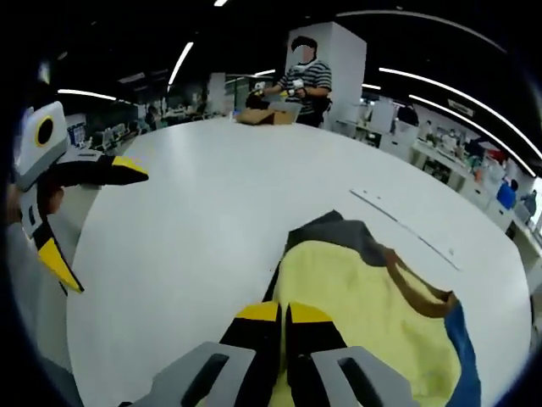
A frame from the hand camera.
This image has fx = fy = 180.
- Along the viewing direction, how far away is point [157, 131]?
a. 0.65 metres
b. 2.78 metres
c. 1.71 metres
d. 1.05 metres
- d
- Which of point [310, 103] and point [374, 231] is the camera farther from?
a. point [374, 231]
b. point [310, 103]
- b
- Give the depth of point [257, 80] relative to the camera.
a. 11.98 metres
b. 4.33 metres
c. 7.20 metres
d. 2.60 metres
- b
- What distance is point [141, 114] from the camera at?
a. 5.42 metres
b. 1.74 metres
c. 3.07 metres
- c
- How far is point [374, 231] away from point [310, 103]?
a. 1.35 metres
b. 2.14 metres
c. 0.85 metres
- a
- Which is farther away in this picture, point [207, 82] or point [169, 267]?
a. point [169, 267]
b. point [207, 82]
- b
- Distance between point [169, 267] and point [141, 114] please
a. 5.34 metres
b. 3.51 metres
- a
